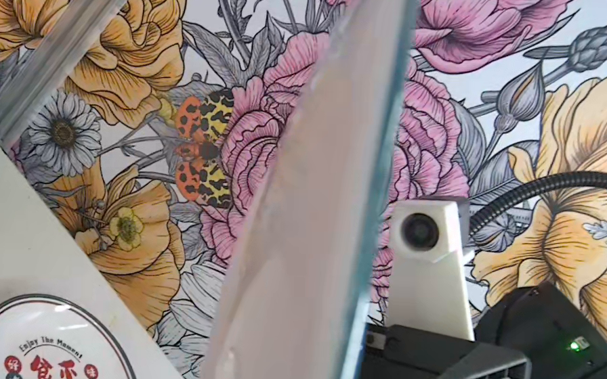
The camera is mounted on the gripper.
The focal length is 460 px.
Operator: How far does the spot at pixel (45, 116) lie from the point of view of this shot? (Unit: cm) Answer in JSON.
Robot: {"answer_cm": 64.8}
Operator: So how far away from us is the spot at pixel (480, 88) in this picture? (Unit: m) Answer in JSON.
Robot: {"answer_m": 0.608}
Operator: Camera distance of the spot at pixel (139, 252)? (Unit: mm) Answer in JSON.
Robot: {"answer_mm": 673}
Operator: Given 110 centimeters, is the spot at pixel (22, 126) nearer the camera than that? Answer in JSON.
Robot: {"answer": true}
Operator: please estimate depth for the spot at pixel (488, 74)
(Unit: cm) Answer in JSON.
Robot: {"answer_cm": 60.5}
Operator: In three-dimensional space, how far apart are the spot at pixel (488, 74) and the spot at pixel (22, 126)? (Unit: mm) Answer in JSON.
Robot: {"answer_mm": 643}
